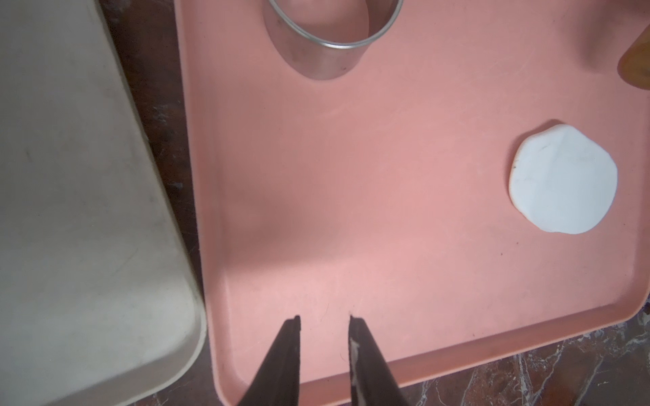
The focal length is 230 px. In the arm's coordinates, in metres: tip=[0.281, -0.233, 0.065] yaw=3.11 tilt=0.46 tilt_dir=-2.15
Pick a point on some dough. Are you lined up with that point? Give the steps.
Dough: pixel (565, 172)
Going straight down, the gripper lands at: (303, 280)
Offset right in the picture ≈ 0.211 m
Offset up in the picture ≈ 0.064 m
Picture right, in the arm's axes = (cos(yaw), sin(yaw)) = (cos(3.11), sin(3.11)) = (-1.000, 0.032)
Picture up, in the arm's axes = (-sin(yaw), cos(yaw)) = (-0.032, -1.000)
Move = offset right × picture right + offset up × picture up = 0.211 × (-1.000, 0.032) + 0.064 × (-0.032, -1.000) = (-0.213, -0.057) m
New position = tip + move = (0.281, -0.233) + (-0.213, -0.057) = (0.068, -0.290) m
Length of the move = √((-0.213)² + (-0.057)²) = 0.220 m
Lined up (within 0.02 m)? 0.220 ≥ 0.02, so no
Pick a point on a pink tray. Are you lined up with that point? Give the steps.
Pink tray: pixel (357, 215)
Going straight down, the gripper lands at: (303, 280)
Offset right in the picture ≈ 0.036 m
Offset up in the picture ≈ 0.038 m
Picture right, in the arm's axes = (cos(yaw), sin(yaw)) = (cos(3.11), sin(3.11)) = (-1.000, 0.032)
Picture up, in the arm's axes = (-sin(yaw), cos(yaw)) = (-0.032, -1.000)
Move = offset right × picture right + offset up × picture up = 0.036 × (-1.000, 0.032) + 0.038 × (-0.032, -1.000) = (-0.037, -0.037) m
New position = tip + move = (0.281, -0.233) + (-0.037, -0.037) = (0.244, -0.270) m
Length of the move = √((-0.037)² + (-0.037)²) = 0.052 m
Lined up (within 0.02 m)? 0.052 ≥ 0.02, so no
